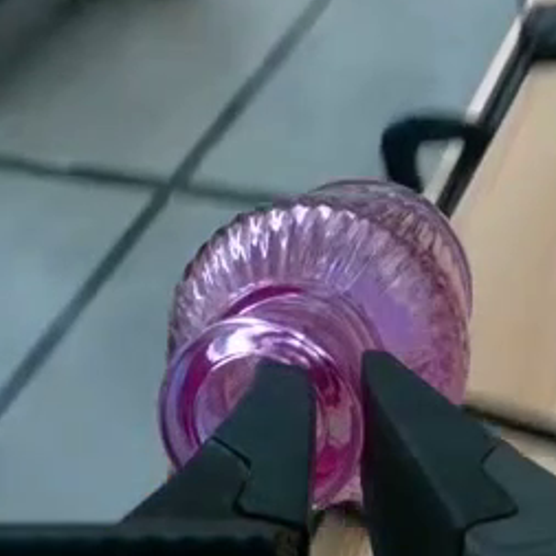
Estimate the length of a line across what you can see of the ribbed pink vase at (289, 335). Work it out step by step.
Actual span: about 5.3 cm
Opposite edges: (170, 321), (466, 358)
Span in the image = sqrt((466 - 170)^2 + (358 - 321)^2) = 298 px
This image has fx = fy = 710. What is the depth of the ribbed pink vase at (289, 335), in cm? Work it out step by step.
Distance = focal length * actual span / span in the image = 710 * 5.3 / 298 = 12.6 cm
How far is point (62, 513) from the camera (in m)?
1.529
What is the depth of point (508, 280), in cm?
46.0
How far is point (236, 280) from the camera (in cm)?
12.5
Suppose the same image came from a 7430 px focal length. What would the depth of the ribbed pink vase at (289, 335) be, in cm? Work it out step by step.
Distance = focal length * actual span / span in the image = 7430 * 5.3 / 298 = 132.1 cm
